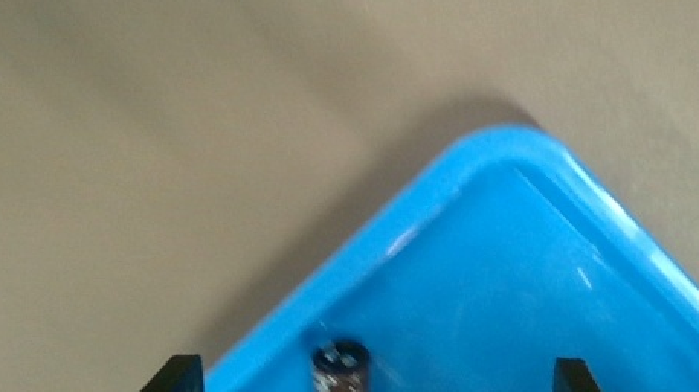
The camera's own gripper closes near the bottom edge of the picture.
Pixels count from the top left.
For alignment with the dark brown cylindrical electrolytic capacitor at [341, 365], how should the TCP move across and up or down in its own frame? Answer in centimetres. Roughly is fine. The alignment correction needed for the dark brown cylindrical electrolytic capacitor at [341, 365] in the gripper frame is 3 centimetres to the left and 5 centimetres down.
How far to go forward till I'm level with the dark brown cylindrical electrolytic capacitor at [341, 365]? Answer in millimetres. About 123 millimetres.
